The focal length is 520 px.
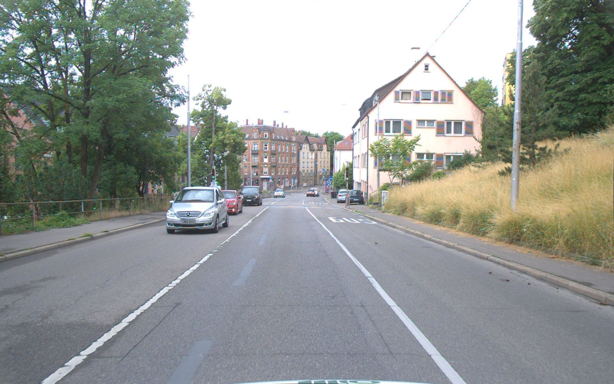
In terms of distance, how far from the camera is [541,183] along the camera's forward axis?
53.4 ft

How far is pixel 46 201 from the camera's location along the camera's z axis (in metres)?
21.3

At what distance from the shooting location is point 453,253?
43.3ft

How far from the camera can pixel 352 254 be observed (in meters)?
12.2

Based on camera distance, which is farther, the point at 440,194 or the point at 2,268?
the point at 440,194

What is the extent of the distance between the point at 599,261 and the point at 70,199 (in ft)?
64.8

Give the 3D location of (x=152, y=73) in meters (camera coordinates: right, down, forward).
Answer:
(-8.54, -5.92, 27.71)

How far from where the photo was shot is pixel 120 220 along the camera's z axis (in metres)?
23.3

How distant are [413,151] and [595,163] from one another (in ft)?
112

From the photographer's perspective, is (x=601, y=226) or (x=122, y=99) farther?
(x=122, y=99)

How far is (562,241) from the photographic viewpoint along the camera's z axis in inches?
453

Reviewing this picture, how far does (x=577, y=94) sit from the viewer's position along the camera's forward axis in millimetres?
38205

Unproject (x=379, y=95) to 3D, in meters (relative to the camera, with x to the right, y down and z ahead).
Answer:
(6.65, -8.77, 50.72)

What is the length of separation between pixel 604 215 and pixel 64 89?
30242 mm

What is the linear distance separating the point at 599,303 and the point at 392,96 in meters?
41.9

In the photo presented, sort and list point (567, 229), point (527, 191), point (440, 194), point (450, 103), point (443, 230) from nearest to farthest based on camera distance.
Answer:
point (567, 229) < point (527, 191) < point (443, 230) < point (440, 194) < point (450, 103)

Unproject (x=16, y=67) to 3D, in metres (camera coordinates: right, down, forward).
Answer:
(-13.10, -5.13, 22.88)

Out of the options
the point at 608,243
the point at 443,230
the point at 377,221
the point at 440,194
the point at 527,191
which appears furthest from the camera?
the point at 377,221

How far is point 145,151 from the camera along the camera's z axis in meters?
35.4

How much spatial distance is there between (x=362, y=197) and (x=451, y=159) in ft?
30.7

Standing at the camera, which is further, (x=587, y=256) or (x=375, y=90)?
(x=375, y=90)

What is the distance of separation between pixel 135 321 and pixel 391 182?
36683 mm

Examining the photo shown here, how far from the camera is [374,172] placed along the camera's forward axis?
48603 millimetres
